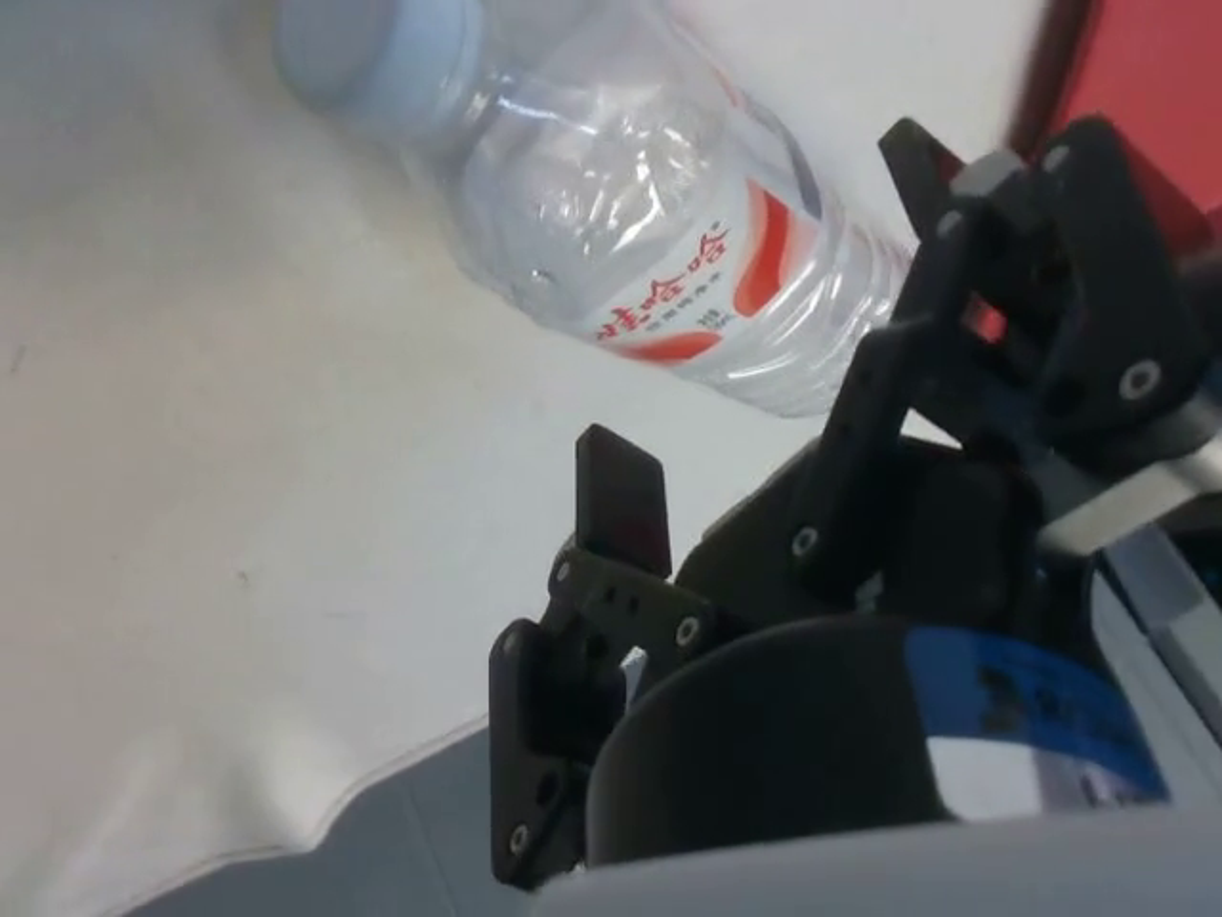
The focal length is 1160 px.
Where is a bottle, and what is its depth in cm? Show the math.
Pixel: (629, 230)
Opposite edges: (477, 280), (708, 52)
Size in pixels = sqrt((708 - 477)**2 + (280 - 52)**2) = 325 px
True size ~ 6.5 cm
Depth = focal length * true size / size in pixels = 1160 * 6.5 / 325 = 23.2 cm
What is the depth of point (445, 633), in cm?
53.7
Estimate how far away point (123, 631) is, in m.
0.394
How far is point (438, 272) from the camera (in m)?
0.305
